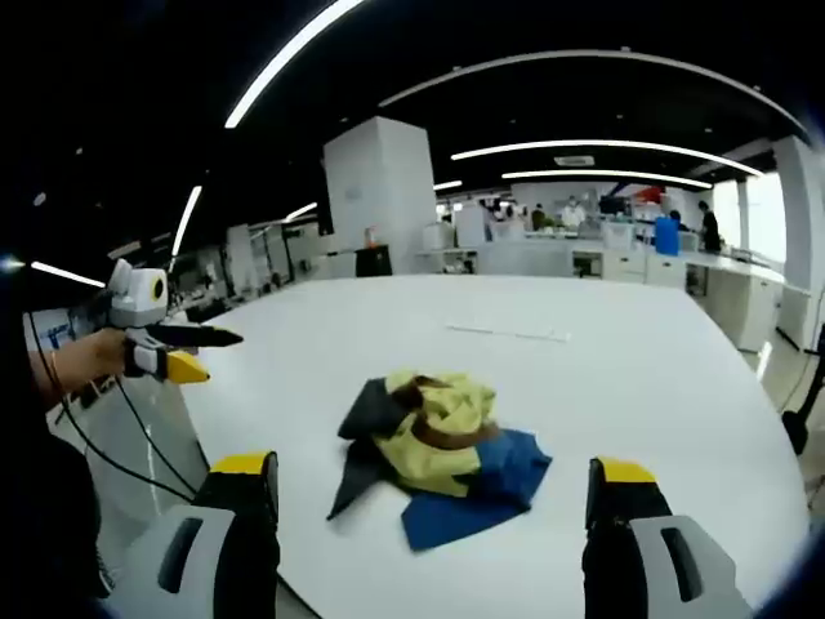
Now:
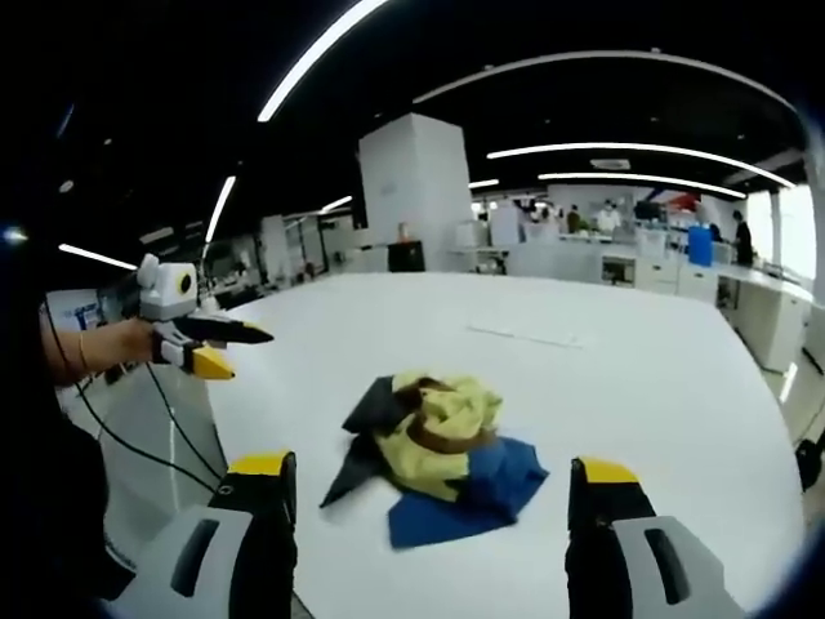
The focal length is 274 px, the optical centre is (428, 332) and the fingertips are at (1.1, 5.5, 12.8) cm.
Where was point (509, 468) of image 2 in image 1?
[515, 458]
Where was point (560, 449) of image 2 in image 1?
[556, 439]
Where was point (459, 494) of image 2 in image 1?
[469, 488]
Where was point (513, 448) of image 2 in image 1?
[516, 438]
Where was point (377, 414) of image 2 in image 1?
[374, 417]
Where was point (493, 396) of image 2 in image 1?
[487, 390]
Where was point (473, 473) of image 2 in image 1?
[484, 466]
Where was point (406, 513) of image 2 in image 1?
[419, 515]
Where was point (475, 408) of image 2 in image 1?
[472, 403]
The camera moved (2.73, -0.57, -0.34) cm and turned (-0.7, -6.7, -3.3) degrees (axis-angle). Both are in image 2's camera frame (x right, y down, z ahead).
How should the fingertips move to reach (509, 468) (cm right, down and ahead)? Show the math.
In image 1: (515, 458)
Lens distortion: noticeable, but triangulation still works here
Without the rotation = (515, 458) rotated by (0.7, 6.7, 3.3) degrees = (543, 465)
Disparity in x = 543 - 509 = 34 px
Pixels from centre = 543 - 428 = 115 px
Depth = (focal length * move right - pixels from centre * move ahead) / disparity = (274 * 2.73 - 115 * (-0.34)) / 34 = (748.02 - (-39.1)) / 34 = 787.12 / 34 = 23.2 cm
Right of the camera: about 7.8 cm
Down from the camera: about 13.1 cm
From the fingertips = (right, down, depth) - fingertips = (7.8, 13.1, 23.2) - (1.1, 5.5, 12.8) = (6.7, 7.6, 10.4) cm
If I closed now, would that point be between the fingertips? no
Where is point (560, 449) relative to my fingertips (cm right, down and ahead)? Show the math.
In image 1: (556, 439)
Lens distortion: noticeable, but triangulation still works here
Without the rotation = (556, 439) rotated by (0.7, 6.7, 3.3) degrees = (590, 450)
Disparity in x = 590 - 560 = 30 px
Pixels from centre = 590 - 428 = 162 px
Depth = (focal length * move right - pixels from centre * move ahead) / disparity = (274 * 2.73 - 162 * (-0.34)) / 30 = (748.02 - (-55.08)) / 30 = 803.1 / 30 = 26.8 cm
Right of the camera: about 15.2 cm
Down from the camera: about 13.5 cm
From the fingertips = (right, down, depth) - fingertips = (15.2, 13.5, 26.8) - (1.1, 5.5, 12.8) = (14.1, 8.0, 14.0) cm
If I closed now, would that point be between the fingertips? no
